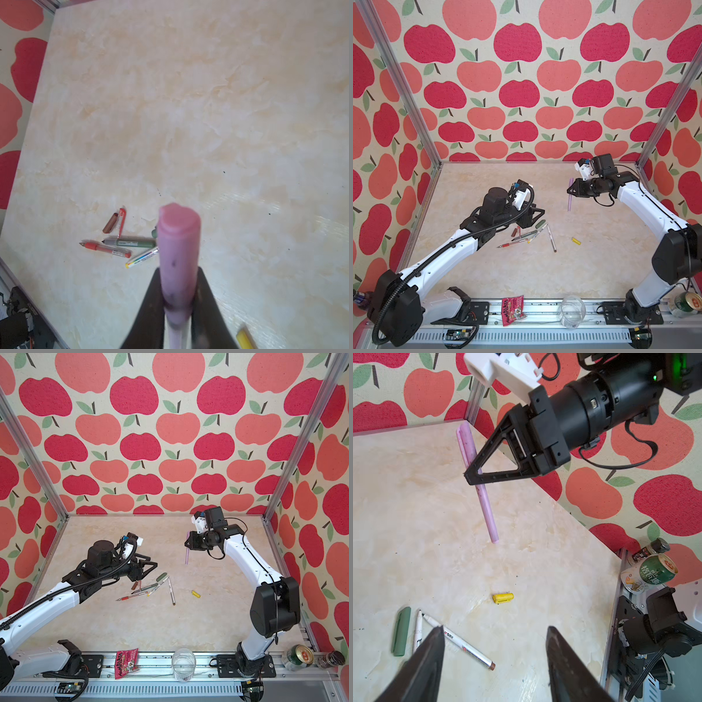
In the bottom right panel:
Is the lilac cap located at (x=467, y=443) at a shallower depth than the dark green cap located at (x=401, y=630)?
Yes.
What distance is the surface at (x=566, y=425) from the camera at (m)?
Somewhere near 0.19 meters.
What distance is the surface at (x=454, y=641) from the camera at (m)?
0.28 meters, roughly.
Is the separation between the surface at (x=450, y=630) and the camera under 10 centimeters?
No.
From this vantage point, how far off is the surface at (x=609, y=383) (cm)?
19 centimeters, roughly.
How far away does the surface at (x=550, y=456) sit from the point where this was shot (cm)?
It's roughly 19 centimeters from the lens.
